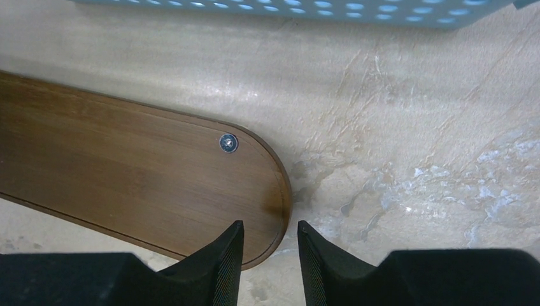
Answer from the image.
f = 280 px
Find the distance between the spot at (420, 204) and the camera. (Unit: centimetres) 17.3 centimetres
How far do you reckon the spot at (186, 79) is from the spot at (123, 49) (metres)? 0.055 metres
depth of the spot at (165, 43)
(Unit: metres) 0.194 metres
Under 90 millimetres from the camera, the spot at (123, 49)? No
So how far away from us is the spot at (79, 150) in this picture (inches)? 8.7 inches
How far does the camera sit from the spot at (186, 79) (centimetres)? 19.5 centimetres
